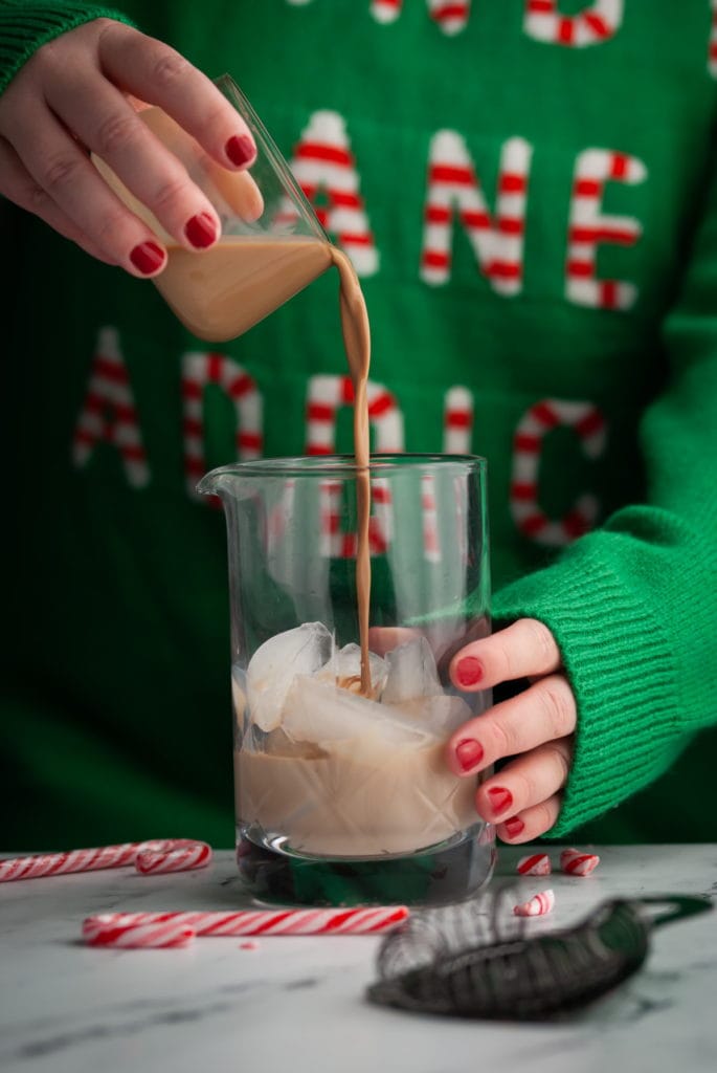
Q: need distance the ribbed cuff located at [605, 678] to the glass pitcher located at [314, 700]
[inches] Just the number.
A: 4.8
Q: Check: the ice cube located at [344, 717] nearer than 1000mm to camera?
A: Yes
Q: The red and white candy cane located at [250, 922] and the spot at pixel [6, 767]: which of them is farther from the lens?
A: spot at pixel [6, 767]
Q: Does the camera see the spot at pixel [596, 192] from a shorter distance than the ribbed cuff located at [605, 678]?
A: No
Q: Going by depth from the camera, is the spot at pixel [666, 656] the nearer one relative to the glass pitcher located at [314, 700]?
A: No
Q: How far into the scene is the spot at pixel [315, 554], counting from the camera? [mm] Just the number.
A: 689
